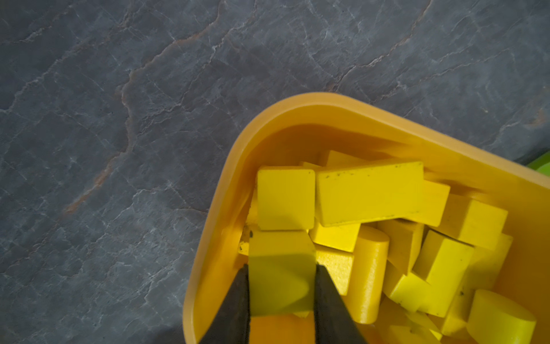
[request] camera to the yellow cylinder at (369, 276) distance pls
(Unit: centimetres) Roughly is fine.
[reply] 14 cm
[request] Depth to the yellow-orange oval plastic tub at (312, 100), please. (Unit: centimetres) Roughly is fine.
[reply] 9 cm
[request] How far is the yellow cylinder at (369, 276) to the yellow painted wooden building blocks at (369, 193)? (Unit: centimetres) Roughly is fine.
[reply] 7 cm
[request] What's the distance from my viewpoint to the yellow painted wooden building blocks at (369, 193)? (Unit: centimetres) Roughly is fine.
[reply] 10 cm
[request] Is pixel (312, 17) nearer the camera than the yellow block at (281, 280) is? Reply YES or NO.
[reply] NO
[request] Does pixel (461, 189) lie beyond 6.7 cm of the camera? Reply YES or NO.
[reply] YES
